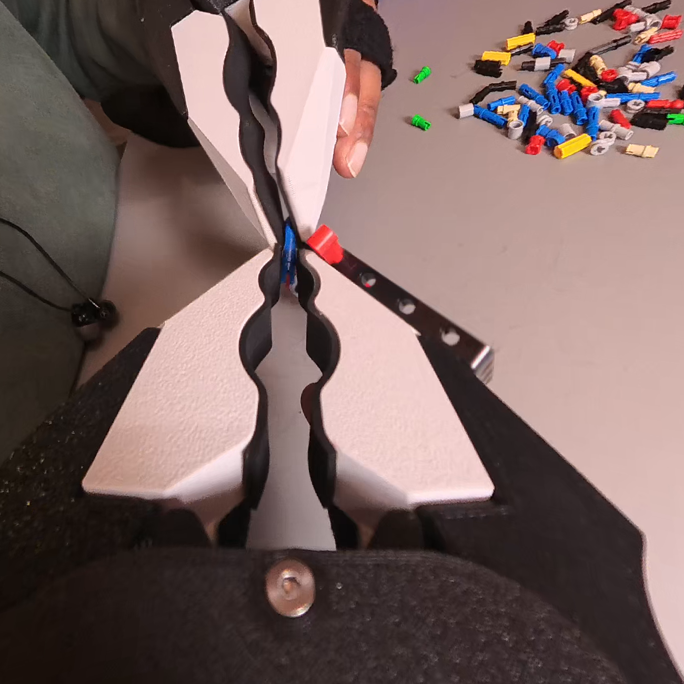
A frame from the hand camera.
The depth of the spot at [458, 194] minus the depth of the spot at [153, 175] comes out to -64 mm.
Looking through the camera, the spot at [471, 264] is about 217 mm away.
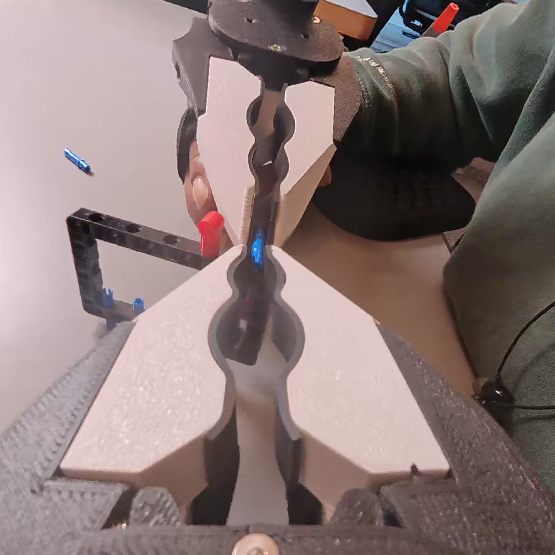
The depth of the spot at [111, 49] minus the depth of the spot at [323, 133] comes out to 230 mm.
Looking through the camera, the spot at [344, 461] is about 66 mm away.
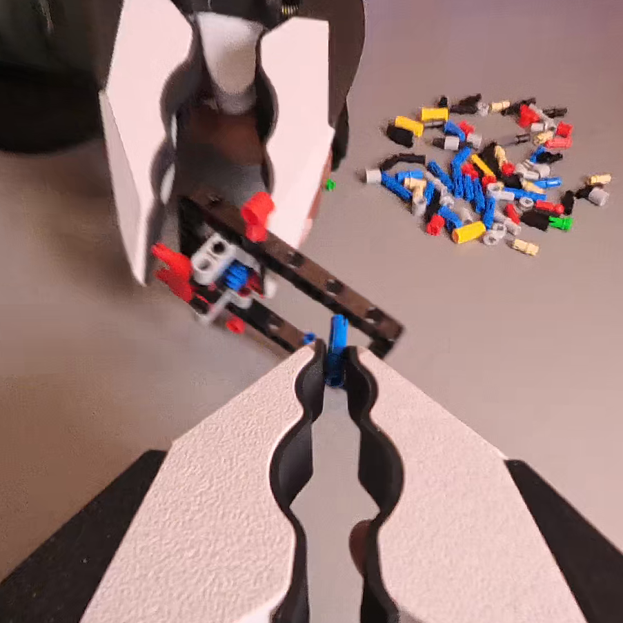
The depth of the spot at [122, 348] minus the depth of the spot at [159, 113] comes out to 49 mm.
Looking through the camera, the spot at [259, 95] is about 226 mm away.
